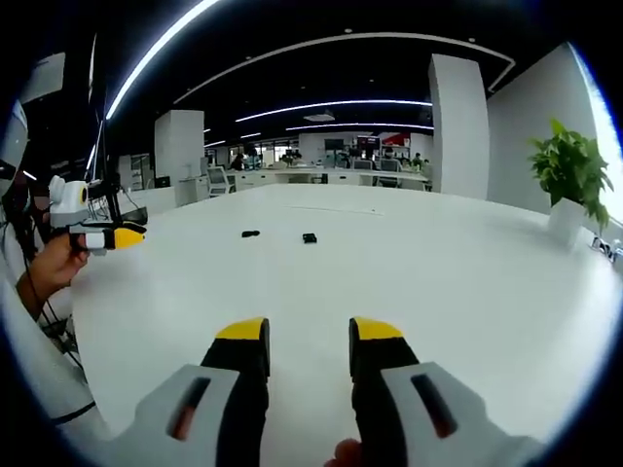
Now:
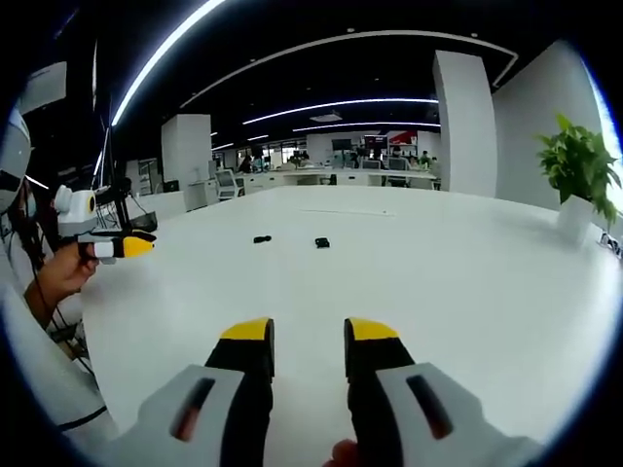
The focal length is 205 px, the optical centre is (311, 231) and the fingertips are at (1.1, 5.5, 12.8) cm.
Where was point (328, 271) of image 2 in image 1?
[318, 268]
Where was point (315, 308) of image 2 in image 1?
[305, 304]
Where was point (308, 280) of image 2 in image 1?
[297, 276]
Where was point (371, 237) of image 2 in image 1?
[361, 235]
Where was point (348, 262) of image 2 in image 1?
[339, 259]
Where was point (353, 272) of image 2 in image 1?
[343, 269]
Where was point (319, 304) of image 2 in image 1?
[309, 299]
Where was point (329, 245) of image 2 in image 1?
[317, 240]
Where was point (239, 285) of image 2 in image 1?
[229, 280]
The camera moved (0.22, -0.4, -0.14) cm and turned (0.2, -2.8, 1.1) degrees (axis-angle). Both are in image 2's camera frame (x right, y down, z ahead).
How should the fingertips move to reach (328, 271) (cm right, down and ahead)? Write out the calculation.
Same point in image 1: (318, 268)
Lens distortion: small
With the camera's turn undone = (318, 268) rotated by (-0.2, 2.8, -1.1) degrees = (329, 269)
Parallax in y = 269 - 271 = -2 px, too small to triangulate
Estimated depth ~ 25.4 cm
Right of the camera ~ 2.2 cm
Down from the camera ~ 5.1 cm
From the fingertips = (right, down, depth) - fingertips = (2.2, 5.1, 25.4) - (1.1, 5.5, 12.8) = (1.1, -0.4, 12.6) cm
Is that point where the fingertips would close? no
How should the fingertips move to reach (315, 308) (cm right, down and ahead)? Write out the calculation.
Same point in image 1: (305, 304)
Lens distortion: small
With the camera's turn undone = (305, 304) rotated by (-0.2, 2.8, -1.1) degrees = (316, 305)
Parallax in y = 305 - 308 = -3 px, too small to triangulate
Estimated depth ~ 18.9 cm
Right of the camera ~ 0.5 cm
Down from the camera ~ 7.5 cm
From the fingertips = (right, down, depth) - fingertips = (0.5, 7.5, 18.9) - (1.1, 5.5, 12.8) = (-0.6, 2.0, 6.1) cm
Is that point where the fingertips would close? no
